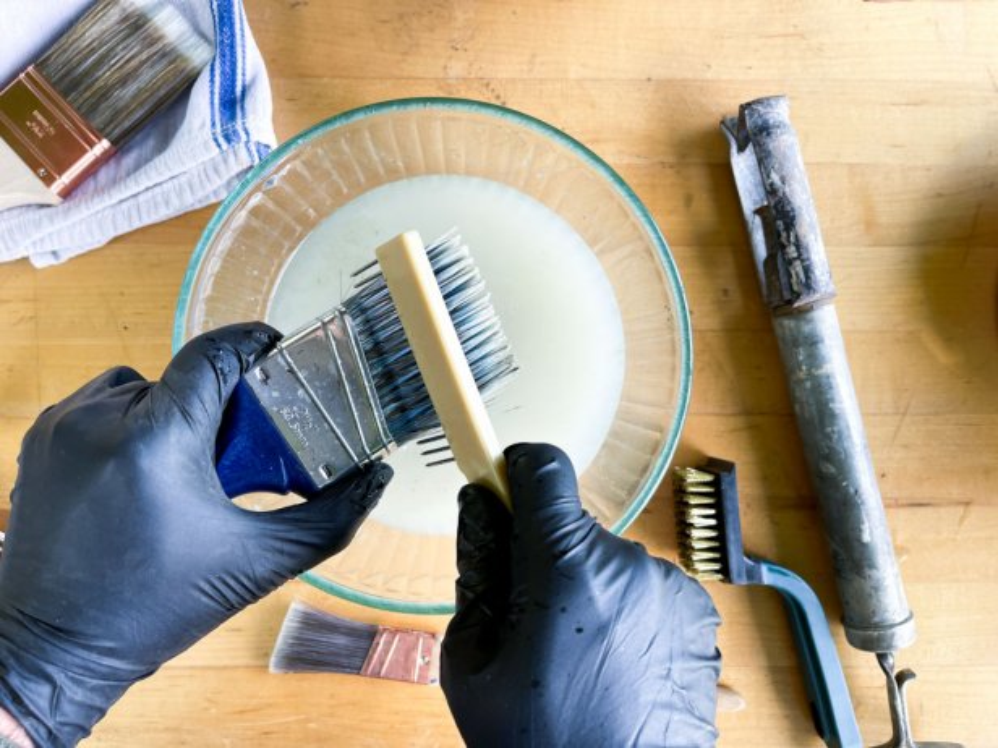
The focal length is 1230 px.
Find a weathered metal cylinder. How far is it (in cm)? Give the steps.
Location: (820, 374)
Edge pixels: (752, 102), (888, 651)
Apparent span = √((888 − 752)² + (651 − 102)²) = 566 px
Real span ≈ 29.0 cm
Depth = focal length × real span ÷ apparent span = 1230 × 29.0 ÷ 566 = 63.0 cm
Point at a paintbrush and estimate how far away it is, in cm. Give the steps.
Location: (358, 381)
Edge pixels: (222, 481), (485, 290)
Apparent span = √((485 − 222)² + (481 − 290)²) = 325 px
Real span ≈ 14.7 cm
Depth = focal length × real span ÷ apparent span = 1230 × 14.7 ÷ 325 = 55.6 cm
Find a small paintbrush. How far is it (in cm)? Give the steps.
Location: (353, 648)
Edge pixels: (277, 637), (439, 659)
Apparent span = √((439 − 277)² + (659 − 637)²) = 163 px
Real span ≈ 8.8 cm
Depth = focal length × real span ÷ apparent span = 1230 × 8.8 ÷ 163 = 66.4 cm
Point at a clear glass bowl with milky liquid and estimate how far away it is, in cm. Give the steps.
Location: (528, 269)
Edge pixels: (281, 148), (665, 468)
Apparent span = √((665 − 281)² + (468 − 148)²) = 500 px
Real span ≈ 26.0 cm
Depth = focal length × real span ÷ apparent span = 1230 × 26.0 ÷ 500 = 64.0 cm
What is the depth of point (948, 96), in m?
0.661
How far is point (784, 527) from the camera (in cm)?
66.4
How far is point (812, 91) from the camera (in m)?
0.658
